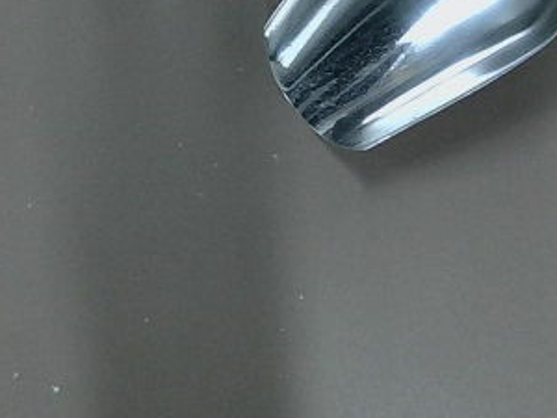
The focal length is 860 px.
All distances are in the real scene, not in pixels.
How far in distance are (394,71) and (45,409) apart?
8.50 inches

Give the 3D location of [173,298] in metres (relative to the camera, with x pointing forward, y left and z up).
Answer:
(0.393, 0.046, -0.039)

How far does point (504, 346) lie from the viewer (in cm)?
37.2

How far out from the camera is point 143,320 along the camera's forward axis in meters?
0.395

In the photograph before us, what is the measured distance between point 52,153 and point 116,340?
0.089 metres

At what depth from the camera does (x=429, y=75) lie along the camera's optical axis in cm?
34.6

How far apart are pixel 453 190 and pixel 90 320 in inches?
6.78

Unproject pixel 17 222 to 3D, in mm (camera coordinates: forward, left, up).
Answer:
(402, 118, -5)

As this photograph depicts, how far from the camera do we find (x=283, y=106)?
0.383 metres

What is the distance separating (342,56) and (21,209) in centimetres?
16.3

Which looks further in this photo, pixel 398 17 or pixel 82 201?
pixel 82 201

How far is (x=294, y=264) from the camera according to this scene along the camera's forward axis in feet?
1.261

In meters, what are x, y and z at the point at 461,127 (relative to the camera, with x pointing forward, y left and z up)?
(0.372, -0.080, 0.036)

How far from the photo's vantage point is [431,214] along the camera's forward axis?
37.5cm

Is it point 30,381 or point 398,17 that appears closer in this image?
point 398,17

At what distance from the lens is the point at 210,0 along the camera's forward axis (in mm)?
386

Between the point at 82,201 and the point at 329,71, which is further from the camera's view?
the point at 82,201

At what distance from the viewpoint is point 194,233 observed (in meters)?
0.390

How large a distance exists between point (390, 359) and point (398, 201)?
0.068 meters

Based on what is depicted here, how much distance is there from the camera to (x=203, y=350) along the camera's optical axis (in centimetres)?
39.1

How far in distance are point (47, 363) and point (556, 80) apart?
0.848 feet
